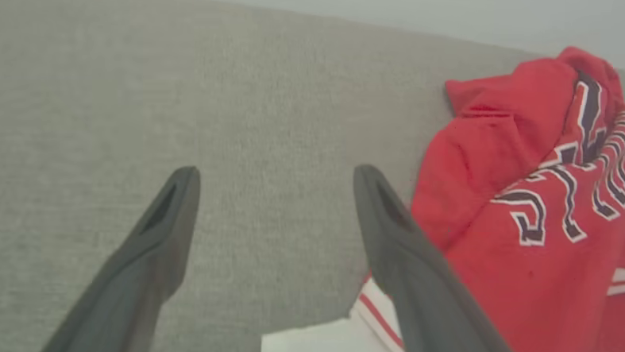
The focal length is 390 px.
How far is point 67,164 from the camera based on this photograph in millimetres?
219

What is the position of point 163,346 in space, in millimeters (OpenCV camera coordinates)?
(-68, 78, 177)

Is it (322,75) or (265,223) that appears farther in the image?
(322,75)

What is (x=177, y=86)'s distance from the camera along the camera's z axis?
0.284m

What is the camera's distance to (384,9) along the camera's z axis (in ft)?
2.048

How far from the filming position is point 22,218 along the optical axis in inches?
7.61

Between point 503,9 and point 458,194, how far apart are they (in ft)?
1.799

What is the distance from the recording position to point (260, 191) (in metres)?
0.237

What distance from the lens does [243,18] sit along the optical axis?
1.266 ft

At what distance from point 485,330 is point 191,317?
0.153 meters

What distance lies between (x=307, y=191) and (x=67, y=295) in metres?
0.138

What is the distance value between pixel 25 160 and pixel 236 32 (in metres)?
0.217

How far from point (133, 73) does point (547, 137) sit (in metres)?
0.300

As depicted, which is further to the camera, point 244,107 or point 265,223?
point 244,107

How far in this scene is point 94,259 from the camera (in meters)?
0.190

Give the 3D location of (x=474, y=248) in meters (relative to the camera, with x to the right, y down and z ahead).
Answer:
(0.087, 0.039, 0.215)

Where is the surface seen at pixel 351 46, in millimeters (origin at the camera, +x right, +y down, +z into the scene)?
(39, -131, 388)

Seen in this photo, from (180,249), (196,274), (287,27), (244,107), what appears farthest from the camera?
(287,27)

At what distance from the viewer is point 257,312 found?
195 mm

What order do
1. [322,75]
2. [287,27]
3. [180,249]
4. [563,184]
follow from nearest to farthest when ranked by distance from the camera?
[180,249]
[563,184]
[322,75]
[287,27]

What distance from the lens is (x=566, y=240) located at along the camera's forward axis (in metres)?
0.236

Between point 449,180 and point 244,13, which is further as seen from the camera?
point 244,13

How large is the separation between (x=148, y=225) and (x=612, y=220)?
0.276 m
